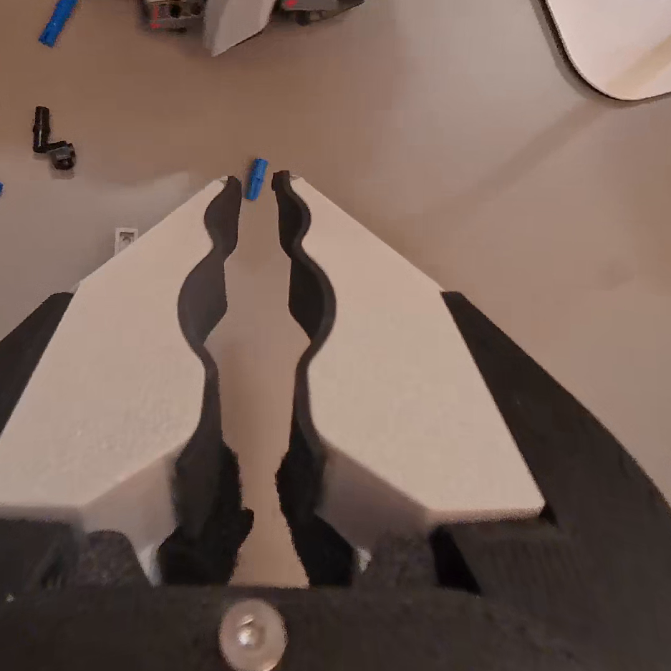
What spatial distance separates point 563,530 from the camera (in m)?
0.070

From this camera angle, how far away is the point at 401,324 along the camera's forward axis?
0.300 ft

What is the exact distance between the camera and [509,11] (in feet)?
0.844

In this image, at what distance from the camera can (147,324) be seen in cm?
8.5

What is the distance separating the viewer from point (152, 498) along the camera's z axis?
0.070 m

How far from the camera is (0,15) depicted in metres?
0.180

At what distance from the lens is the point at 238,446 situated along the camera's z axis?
206 mm

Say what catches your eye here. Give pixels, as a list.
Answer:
- small blue pin (255,178)

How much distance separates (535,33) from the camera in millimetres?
261
